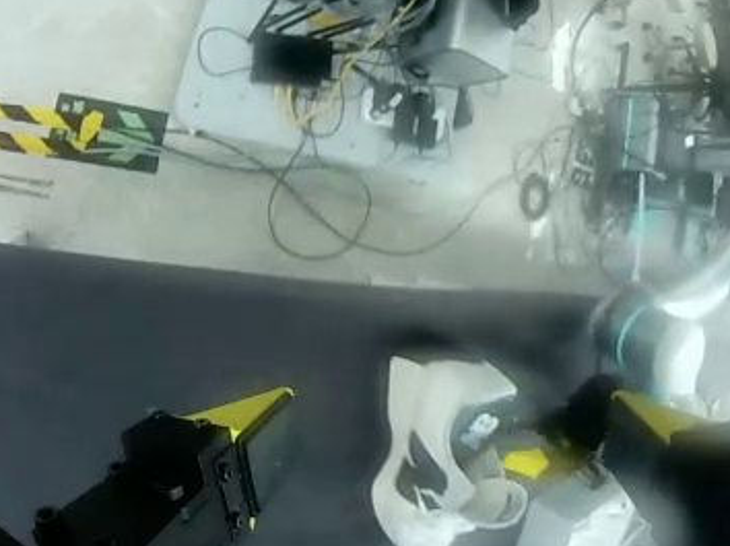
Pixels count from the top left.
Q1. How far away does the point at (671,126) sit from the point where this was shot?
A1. 1663 millimetres, roughly.

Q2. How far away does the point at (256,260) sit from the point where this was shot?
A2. 1121 millimetres, roughly.

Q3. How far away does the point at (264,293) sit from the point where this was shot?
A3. 357 millimetres, roughly.

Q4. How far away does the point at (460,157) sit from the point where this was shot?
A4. 1427 millimetres, roughly.

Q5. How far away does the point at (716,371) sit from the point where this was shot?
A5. 1488 millimetres, roughly.

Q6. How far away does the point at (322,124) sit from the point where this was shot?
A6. 1038 millimetres, roughly.

